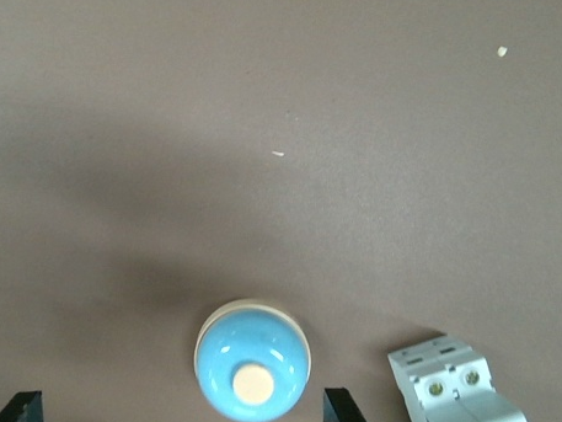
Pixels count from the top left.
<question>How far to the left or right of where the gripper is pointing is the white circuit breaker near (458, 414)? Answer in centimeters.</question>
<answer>The lateral offset of the white circuit breaker near (458, 414) from the gripper fingertips is 12.1 cm right.</answer>
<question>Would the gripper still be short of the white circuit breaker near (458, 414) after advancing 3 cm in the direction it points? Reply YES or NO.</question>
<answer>YES</answer>
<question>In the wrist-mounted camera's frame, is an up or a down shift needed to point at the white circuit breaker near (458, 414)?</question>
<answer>The gripper, to aim squarely at the white circuit breaker near (458, 414), must move in the image down.</answer>
